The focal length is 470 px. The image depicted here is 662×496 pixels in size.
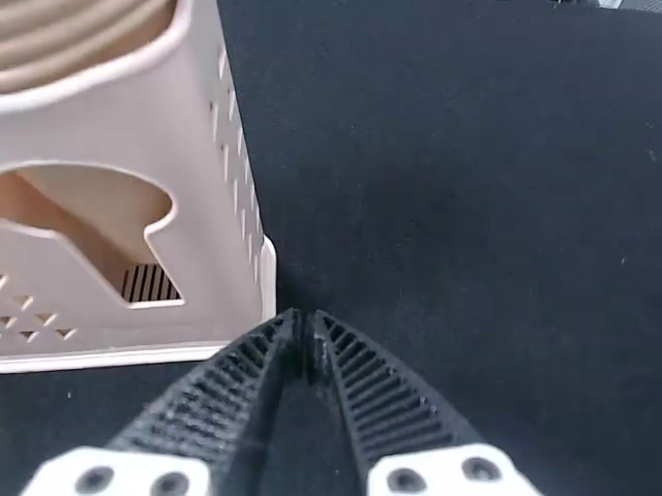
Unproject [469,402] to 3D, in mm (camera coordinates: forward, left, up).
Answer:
(194, -59, -66)

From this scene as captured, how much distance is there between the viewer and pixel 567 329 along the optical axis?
0.688 ft

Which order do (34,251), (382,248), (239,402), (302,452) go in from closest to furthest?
(239,402) → (34,251) → (302,452) → (382,248)

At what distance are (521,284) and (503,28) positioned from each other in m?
0.197

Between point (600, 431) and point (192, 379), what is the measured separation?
0.556 feet

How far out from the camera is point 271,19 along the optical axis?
0.334 meters

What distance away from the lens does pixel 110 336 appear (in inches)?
7.29

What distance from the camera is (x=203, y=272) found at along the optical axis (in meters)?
0.151

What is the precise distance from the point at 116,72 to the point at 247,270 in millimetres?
91

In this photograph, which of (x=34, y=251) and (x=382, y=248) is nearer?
(x=34, y=251)

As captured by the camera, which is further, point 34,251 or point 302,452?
point 302,452

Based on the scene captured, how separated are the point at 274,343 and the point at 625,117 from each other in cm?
26.6

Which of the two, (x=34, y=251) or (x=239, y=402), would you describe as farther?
(x=34, y=251)

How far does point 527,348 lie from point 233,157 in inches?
5.88

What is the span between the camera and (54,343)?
0.616 ft

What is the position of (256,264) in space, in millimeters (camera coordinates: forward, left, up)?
(192, 28, -9)

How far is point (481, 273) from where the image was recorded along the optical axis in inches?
8.86

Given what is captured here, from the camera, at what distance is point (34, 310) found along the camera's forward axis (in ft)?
0.537

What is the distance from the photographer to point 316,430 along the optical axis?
18.9 centimetres

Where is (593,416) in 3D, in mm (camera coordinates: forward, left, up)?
(190, -108, -71)

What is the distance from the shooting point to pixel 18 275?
145 millimetres

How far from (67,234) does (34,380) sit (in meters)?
0.099

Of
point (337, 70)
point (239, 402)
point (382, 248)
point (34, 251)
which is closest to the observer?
point (239, 402)
